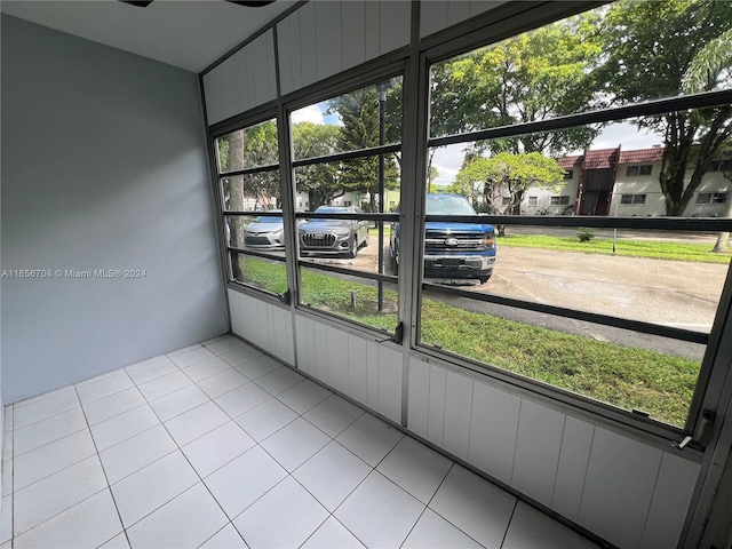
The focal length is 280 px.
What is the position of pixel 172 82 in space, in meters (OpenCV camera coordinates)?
(-1.83, -1.80, 2.59)

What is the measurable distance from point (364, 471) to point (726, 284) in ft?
5.83

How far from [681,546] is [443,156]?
1931mm

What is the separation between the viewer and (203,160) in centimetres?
287

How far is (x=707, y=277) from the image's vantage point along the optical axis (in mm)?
988

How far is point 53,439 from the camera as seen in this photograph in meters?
1.82

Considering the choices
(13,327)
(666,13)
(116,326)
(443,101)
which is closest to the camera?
(666,13)

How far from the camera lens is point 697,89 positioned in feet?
3.07

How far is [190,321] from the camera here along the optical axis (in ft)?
9.91

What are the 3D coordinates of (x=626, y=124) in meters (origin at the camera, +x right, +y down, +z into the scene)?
(1.00, -0.58, 1.06)

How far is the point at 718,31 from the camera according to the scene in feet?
2.97

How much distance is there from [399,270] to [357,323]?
1.87 feet

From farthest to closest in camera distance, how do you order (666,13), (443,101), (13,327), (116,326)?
(116,326), (13,327), (443,101), (666,13)

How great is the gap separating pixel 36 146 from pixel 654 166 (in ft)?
12.2

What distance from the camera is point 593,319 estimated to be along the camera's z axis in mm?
1156

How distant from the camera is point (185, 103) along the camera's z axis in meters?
2.70

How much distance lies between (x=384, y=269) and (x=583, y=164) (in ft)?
3.66

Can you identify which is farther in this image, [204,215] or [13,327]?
[204,215]

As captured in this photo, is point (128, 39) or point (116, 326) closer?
point (128, 39)

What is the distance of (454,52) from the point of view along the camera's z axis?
1.32 metres

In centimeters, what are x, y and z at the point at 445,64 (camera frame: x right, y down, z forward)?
(41, -107, 141)

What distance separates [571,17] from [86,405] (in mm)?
3776

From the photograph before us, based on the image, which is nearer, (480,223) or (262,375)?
(480,223)
